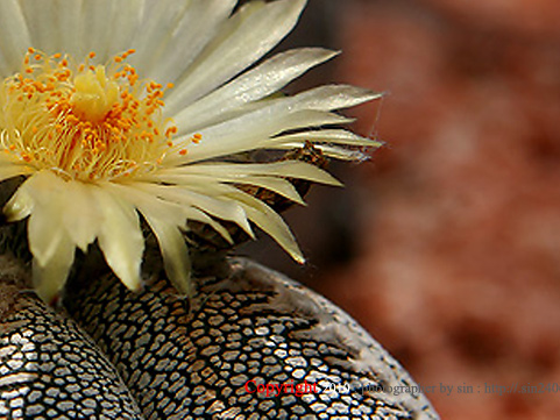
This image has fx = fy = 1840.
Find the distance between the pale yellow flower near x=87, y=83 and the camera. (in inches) roughly 6.3 inches
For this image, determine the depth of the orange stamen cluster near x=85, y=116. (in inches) roughly 6.3 inches
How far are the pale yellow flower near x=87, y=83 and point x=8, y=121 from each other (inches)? roughly 0.3 inches
